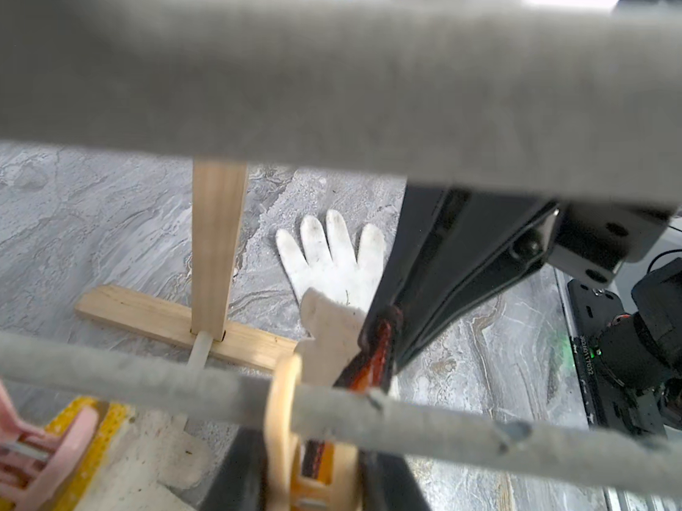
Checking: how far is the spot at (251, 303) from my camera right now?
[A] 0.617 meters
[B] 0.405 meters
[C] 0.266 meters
B
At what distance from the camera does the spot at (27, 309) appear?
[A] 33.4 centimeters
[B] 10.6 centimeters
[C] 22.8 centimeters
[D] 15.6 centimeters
A
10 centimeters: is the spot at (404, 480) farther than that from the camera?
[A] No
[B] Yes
A
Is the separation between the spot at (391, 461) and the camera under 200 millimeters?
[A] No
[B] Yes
B
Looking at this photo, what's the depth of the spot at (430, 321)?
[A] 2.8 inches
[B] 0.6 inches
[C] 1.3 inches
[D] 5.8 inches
D
